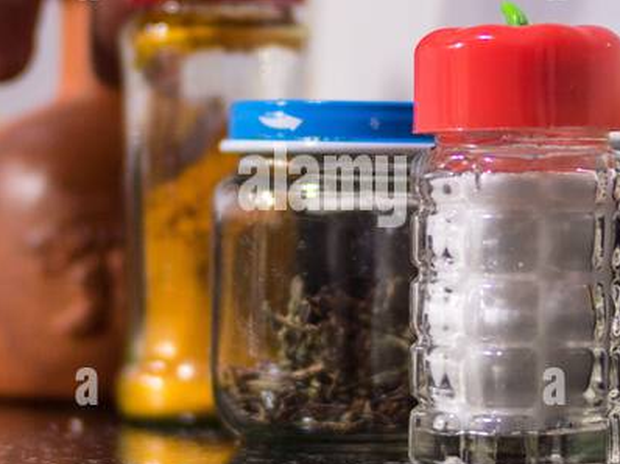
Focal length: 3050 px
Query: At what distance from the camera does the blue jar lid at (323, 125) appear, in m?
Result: Around 0.589 meters.
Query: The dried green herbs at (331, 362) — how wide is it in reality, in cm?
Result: I'd put it at 3.9 centimeters.
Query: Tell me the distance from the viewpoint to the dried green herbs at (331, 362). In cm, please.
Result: I'd say 59.8 centimeters.
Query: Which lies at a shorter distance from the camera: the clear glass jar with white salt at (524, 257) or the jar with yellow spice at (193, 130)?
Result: The clear glass jar with white salt, it seems.
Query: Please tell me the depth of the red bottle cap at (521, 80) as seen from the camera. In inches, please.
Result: It's roughly 21.2 inches from the lens.
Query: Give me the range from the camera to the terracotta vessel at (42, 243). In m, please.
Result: I'd estimate 0.742 meters.
